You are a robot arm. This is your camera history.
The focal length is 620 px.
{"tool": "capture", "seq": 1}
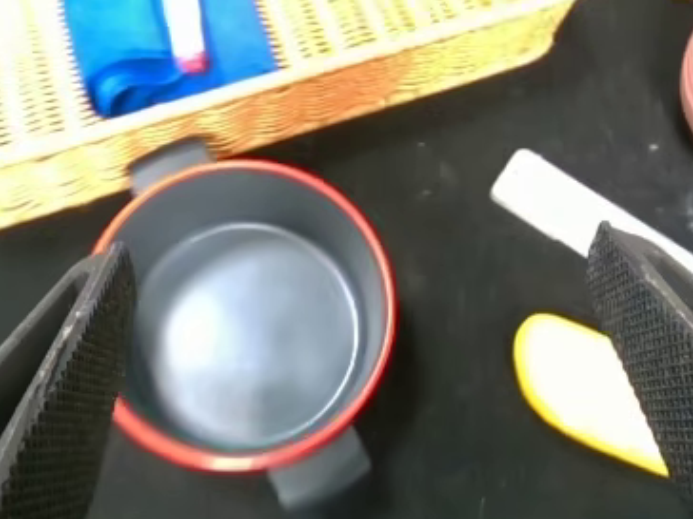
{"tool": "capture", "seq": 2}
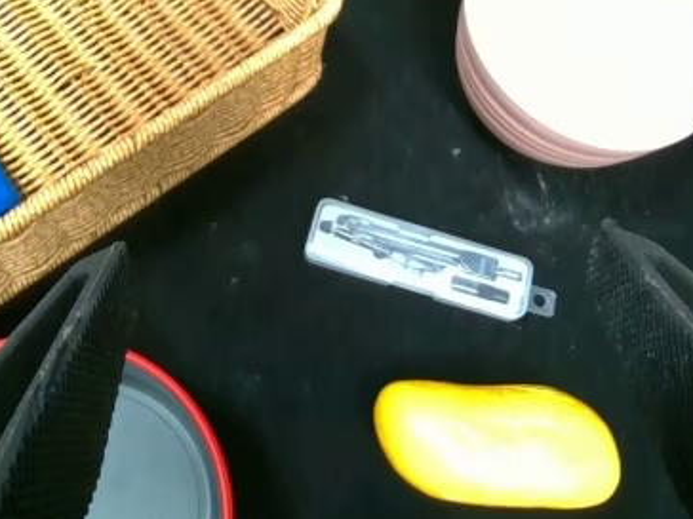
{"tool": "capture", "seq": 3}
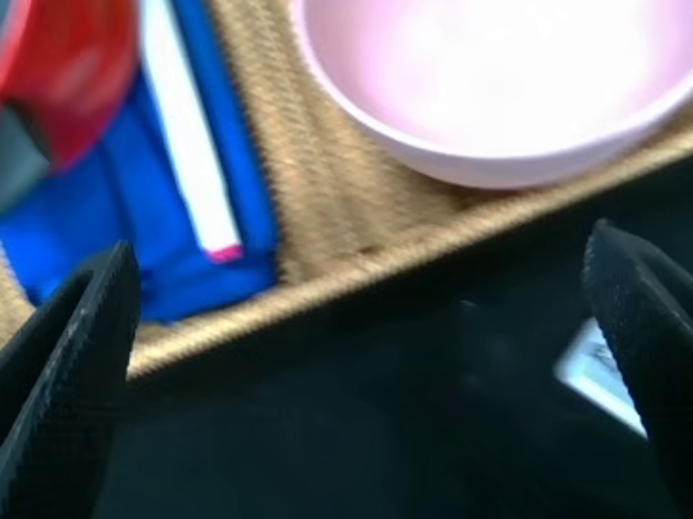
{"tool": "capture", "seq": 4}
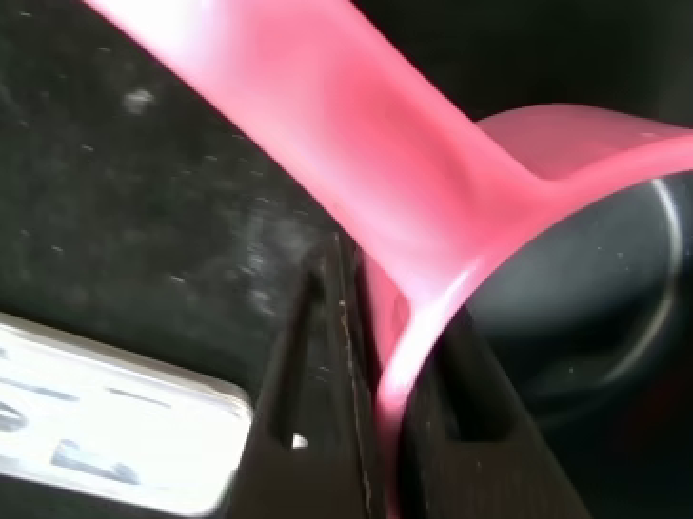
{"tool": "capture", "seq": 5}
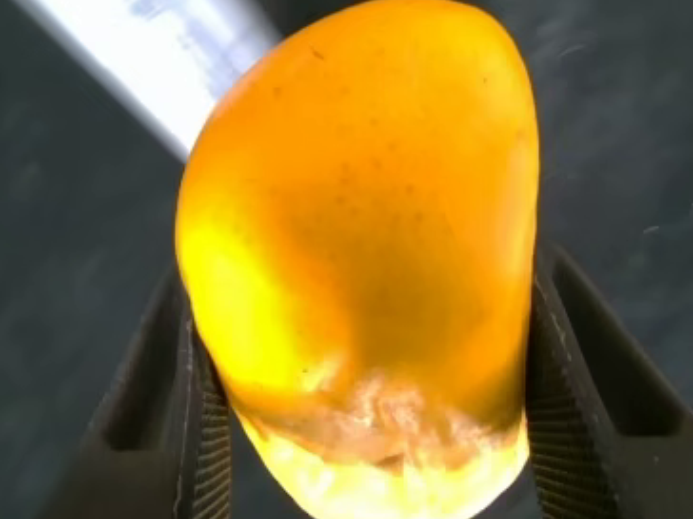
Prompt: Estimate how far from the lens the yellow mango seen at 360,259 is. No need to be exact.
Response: 8 centimetres

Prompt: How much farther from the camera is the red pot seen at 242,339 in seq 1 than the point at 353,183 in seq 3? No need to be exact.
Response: 6 centimetres

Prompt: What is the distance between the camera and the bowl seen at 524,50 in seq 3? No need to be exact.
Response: 28 centimetres

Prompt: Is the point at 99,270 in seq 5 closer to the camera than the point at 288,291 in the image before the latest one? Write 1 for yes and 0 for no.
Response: 0

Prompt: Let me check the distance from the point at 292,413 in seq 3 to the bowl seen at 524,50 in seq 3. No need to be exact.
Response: 20 centimetres

